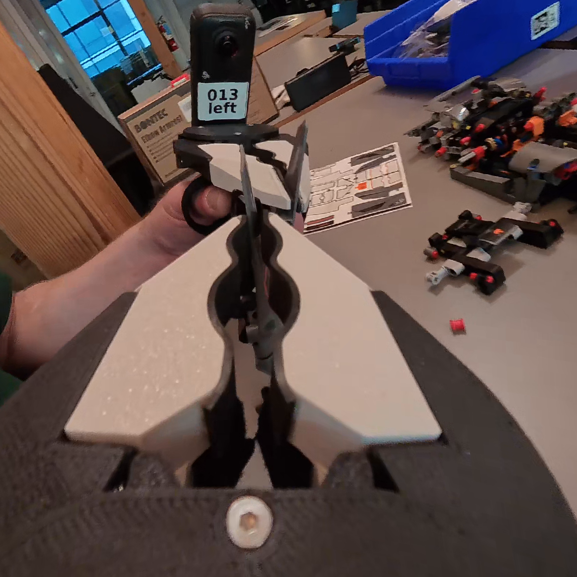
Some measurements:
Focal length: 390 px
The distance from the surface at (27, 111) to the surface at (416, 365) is 73.0 cm.
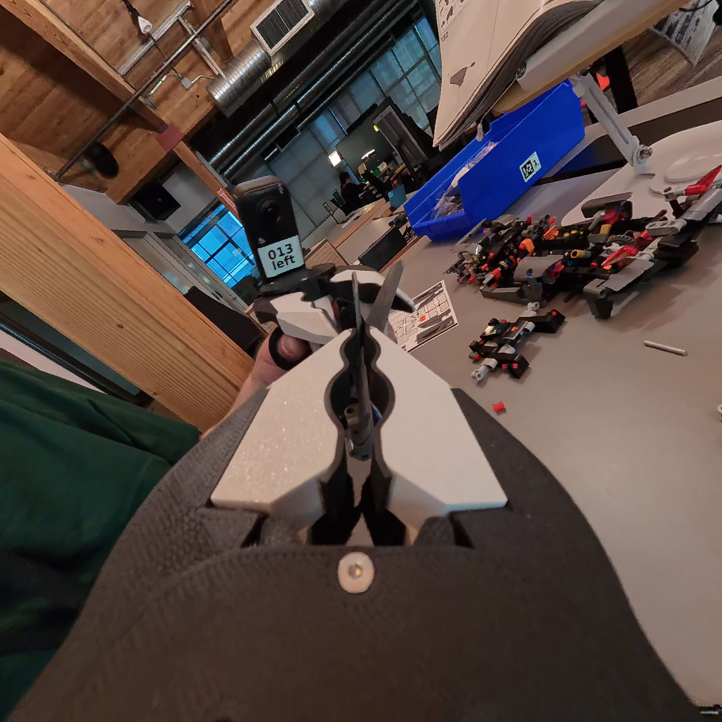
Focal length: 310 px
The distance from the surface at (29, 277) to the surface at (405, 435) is 83.9 cm.
